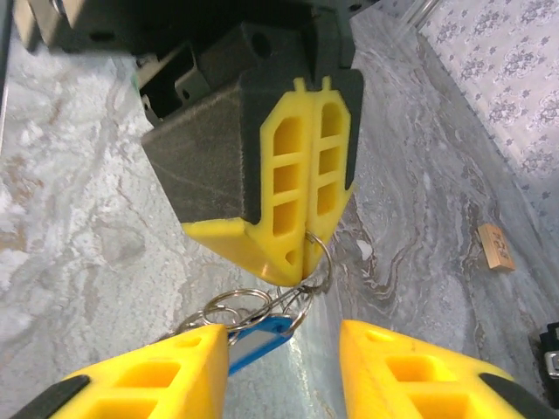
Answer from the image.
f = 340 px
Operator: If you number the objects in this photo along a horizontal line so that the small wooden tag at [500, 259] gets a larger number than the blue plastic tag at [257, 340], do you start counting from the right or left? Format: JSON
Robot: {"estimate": "left"}
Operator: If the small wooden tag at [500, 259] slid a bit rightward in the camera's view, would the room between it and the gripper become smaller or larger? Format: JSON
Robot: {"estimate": "larger"}
